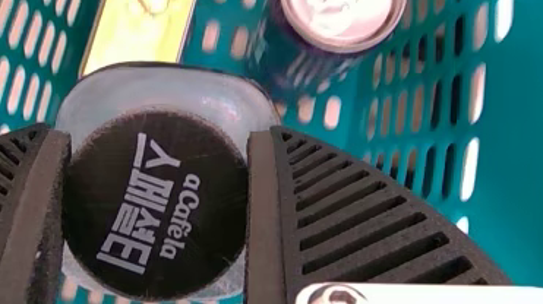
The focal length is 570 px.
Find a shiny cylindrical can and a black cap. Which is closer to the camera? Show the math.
Shiny cylindrical can: at (337, 0), depth ≈ 24.6 cm
Black cap: at (155, 199), depth ≈ 11.4 cm
Comparison: 11.4 < 24.6
Answer: black cap
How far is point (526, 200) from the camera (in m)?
0.199
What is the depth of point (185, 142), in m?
0.113
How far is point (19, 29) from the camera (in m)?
0.314
